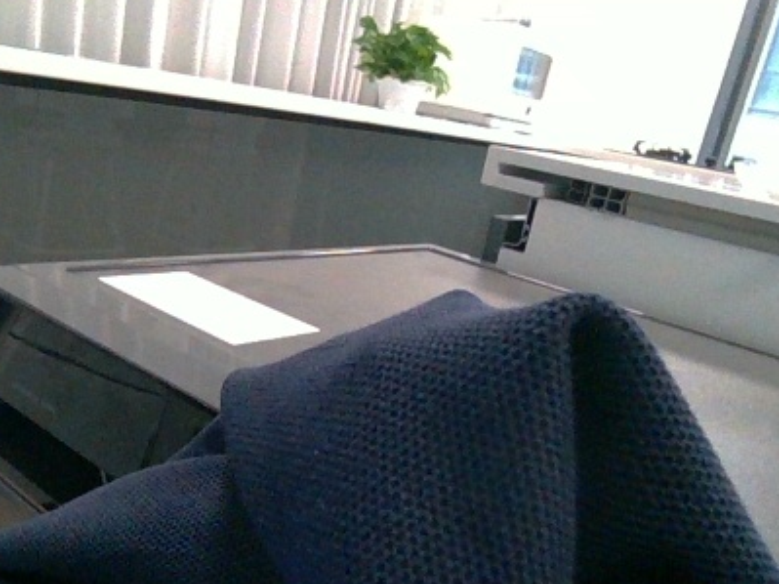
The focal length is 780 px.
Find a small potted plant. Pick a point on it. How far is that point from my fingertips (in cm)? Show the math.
Where the fingertips would meet: pixel (376, 531), depth ≈ 10.0 cm
Small potted plant: pixel (399, 55), depth ≈ 234.7 cm
Forward = object depth − fingertip depth = 234.7 − 10.0 = 224.7 cm
Right of the fingertips ≈ 24.6 cm
Down from the fingertips ≈ -93.4 cm
Straight-line distance = √(forward² + right² + down²) = √(224.7² + 24.6² + (-93.4)²) = 244.6 cm
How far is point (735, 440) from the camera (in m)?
0.445
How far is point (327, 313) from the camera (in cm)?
51.6
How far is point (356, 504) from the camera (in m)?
0.067
